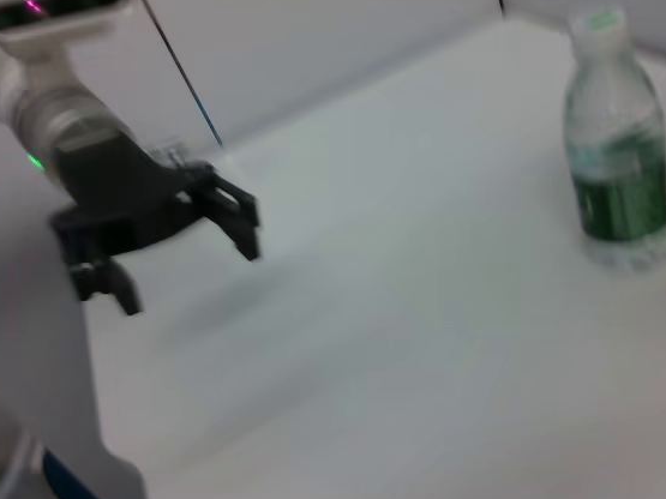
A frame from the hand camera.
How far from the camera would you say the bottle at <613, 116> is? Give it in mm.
430 millimetres

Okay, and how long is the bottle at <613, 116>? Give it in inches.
6.8 inches

